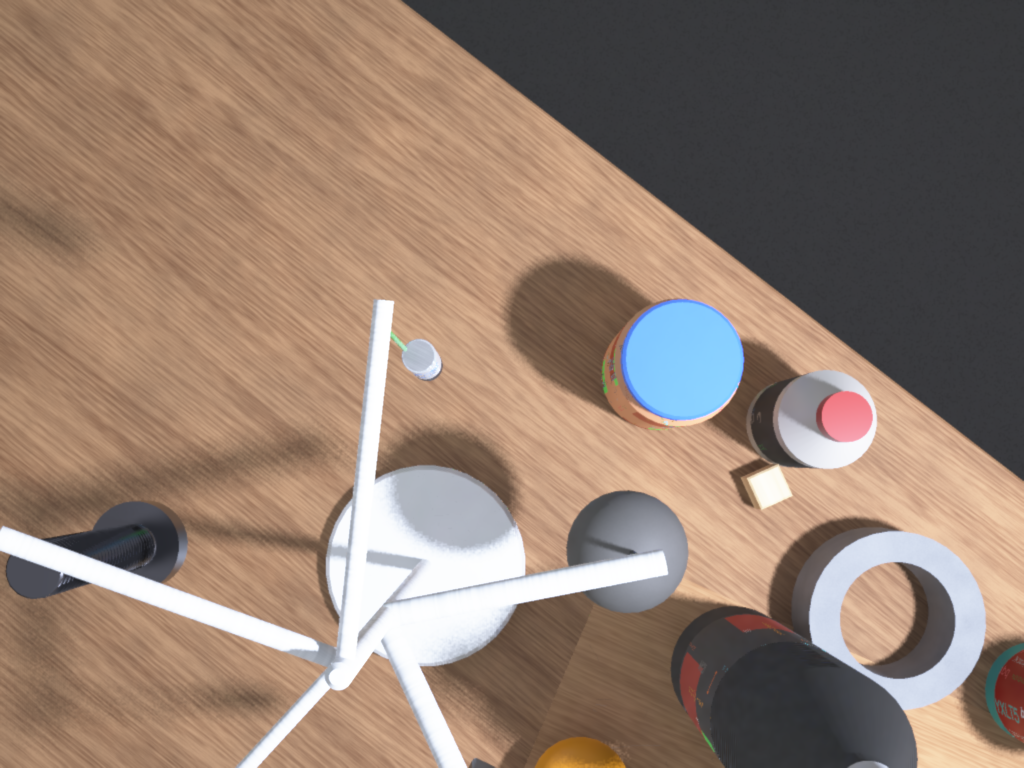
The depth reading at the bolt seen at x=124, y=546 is 0.437 m.
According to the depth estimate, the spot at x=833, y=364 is 0.801 m from the camera.
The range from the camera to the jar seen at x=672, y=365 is 0.675 m.
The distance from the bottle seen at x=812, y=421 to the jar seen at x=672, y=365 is 0.091 m.
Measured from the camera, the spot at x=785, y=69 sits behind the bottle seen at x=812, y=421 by 0.822 m.
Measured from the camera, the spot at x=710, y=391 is 0.674 m away.
